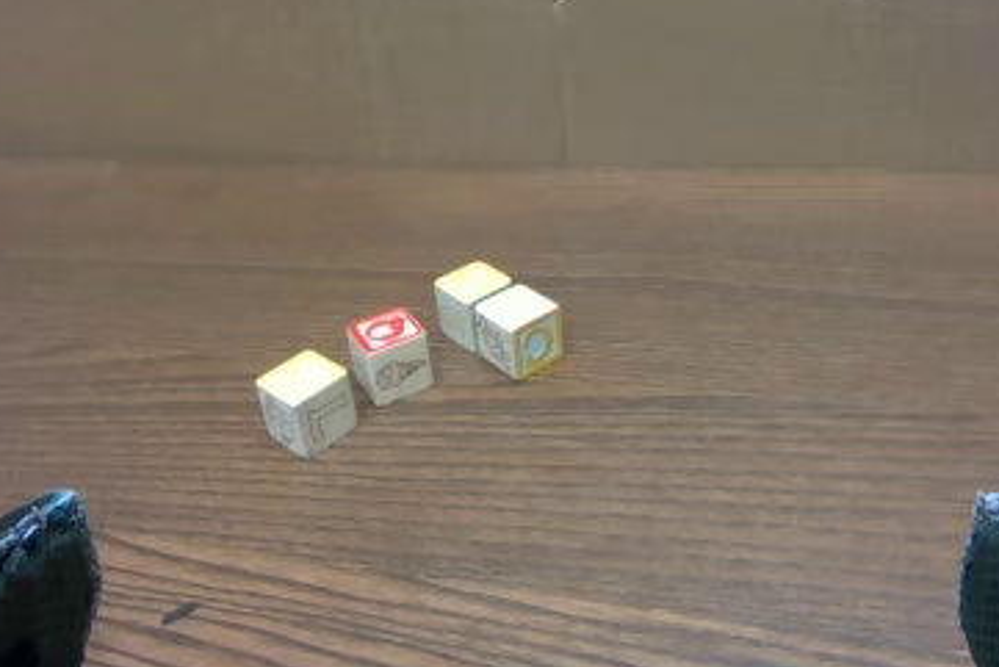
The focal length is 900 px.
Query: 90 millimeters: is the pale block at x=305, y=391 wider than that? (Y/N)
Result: N
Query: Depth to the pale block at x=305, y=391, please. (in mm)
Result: 381 millimeters
